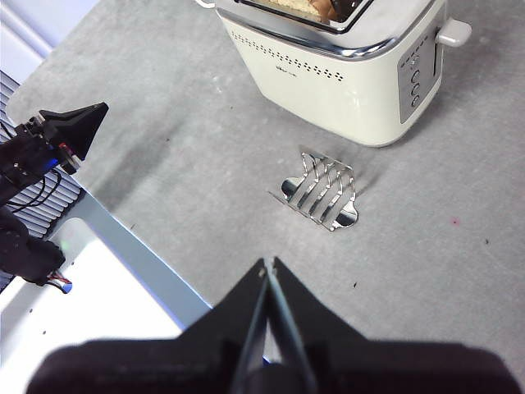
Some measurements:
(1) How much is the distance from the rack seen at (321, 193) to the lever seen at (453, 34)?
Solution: 8.9 in
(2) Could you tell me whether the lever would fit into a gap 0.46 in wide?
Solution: no
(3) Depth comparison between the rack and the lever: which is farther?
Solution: the rack
